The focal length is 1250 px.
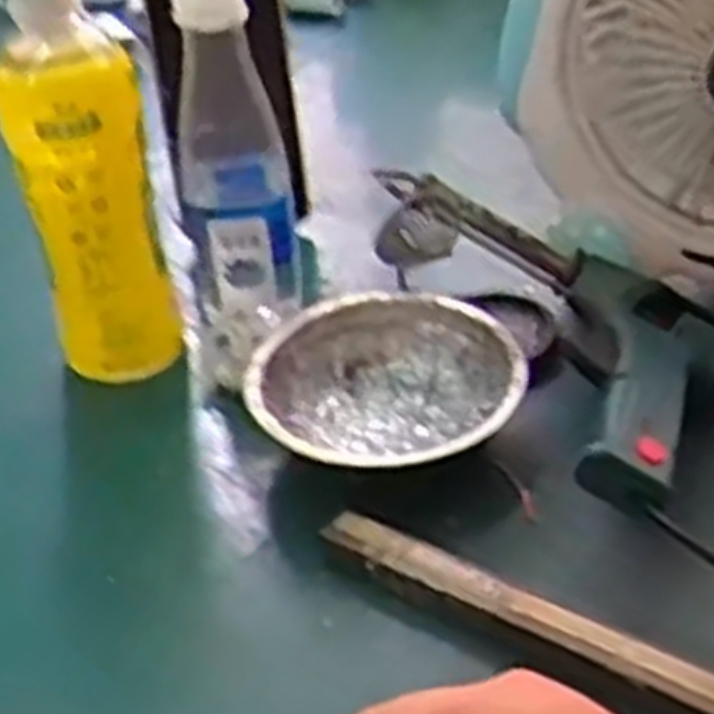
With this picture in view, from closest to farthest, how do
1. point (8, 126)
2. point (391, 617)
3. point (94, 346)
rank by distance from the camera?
1. point (391, 617)
2. point (8, 126)
3. point (94, 346)

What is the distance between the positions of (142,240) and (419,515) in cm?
19.6

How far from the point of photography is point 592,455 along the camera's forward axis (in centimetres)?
50.9

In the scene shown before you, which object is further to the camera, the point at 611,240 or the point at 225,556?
the point at 611,240

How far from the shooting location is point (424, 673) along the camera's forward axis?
19.54 inches

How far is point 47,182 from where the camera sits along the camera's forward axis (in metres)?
0.587

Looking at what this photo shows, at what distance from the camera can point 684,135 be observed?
0.611 meters

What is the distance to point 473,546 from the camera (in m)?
0.557

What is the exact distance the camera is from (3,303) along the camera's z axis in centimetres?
70.5

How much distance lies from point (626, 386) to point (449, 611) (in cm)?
12.6

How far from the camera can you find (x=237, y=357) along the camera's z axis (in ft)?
2.103

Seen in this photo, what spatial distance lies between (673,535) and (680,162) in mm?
245

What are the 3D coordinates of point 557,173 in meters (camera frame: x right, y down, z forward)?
(0.104, -0.096, 0.643)

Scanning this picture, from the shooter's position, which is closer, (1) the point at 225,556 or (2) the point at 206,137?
(1) the point at 225,556

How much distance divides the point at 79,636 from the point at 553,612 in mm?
198

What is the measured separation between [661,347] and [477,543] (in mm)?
124

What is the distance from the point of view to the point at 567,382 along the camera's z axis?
0.602 m

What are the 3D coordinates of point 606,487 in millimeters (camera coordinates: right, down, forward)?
(104, 54, 514)

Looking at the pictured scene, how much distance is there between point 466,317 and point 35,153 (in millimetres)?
216

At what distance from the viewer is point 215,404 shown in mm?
638

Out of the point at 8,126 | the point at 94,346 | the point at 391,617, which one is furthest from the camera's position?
the point at 94,346

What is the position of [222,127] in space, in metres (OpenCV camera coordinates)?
(-0.066, -0.113, 0.620)
